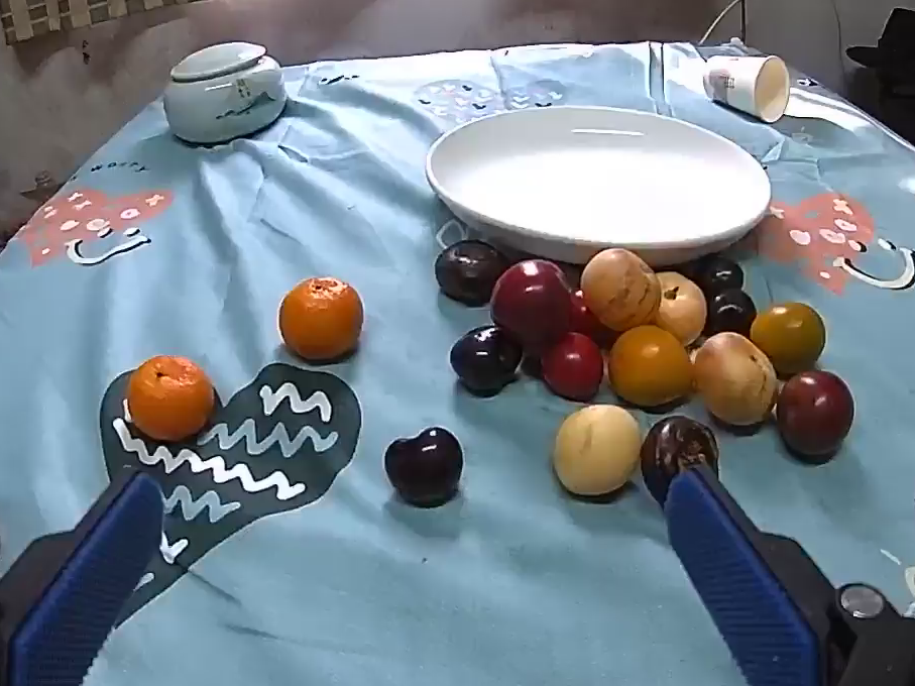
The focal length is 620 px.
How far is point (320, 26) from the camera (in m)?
1.214
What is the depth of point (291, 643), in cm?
20.0
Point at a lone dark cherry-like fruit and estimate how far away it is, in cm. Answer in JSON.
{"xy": [422, 466], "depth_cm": 24.8}
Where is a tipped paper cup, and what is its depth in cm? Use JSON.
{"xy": [753, 85], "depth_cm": 54.5}
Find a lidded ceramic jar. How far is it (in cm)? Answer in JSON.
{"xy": [225, 93], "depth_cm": 59.9}
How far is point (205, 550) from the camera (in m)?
0.236
